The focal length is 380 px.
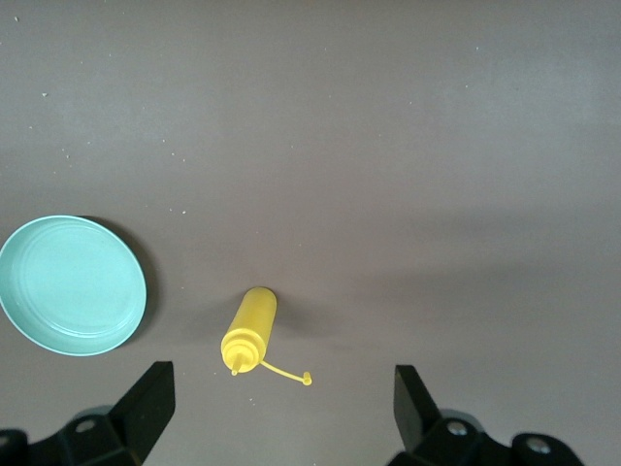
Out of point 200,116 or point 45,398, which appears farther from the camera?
point 45,398

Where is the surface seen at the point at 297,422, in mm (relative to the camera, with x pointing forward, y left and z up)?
(574, 24, -289)

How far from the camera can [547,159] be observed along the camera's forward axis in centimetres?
49.1

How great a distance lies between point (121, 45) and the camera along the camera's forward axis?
457 millimetres

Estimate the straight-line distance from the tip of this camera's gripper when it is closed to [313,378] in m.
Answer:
0.422

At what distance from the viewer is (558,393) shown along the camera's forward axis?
56.6 centimetres

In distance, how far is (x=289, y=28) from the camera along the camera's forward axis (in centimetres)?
45.5

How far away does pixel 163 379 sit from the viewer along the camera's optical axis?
139mm

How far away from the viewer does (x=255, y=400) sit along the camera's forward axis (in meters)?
0.565

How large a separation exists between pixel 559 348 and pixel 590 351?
0.048 metres

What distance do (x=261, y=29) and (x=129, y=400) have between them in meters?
0.452

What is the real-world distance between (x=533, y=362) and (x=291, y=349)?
1.180 ft

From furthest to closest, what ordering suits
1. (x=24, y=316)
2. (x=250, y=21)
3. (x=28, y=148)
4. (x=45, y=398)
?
(x=45, y=398), (x=24, y=316), (x=28, y=148), (x=250, y=21)

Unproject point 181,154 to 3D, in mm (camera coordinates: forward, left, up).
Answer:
(485, 170, 103)

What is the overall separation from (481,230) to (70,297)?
22.76 inches

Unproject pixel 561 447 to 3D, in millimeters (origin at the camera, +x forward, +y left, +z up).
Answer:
(94, -63, -54)

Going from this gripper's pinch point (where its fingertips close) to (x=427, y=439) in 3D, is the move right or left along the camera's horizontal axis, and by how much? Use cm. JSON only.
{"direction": "right", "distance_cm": 4.2}

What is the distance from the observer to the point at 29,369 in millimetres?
550

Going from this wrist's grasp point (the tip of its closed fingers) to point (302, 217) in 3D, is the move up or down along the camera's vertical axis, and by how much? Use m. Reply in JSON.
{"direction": "up", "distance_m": 0.082}

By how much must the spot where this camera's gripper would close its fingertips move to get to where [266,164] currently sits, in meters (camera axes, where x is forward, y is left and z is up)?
(0.325, 0.050, 0.151)

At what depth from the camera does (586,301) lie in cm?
53.4

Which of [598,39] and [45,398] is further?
[45,398]

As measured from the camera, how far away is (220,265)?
1.698 ft

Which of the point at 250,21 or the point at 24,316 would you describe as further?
the point at 24,316

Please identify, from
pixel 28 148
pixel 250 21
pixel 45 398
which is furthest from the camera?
pixel 45 398

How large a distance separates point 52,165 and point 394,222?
0.457 metres

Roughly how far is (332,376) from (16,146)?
0.529m
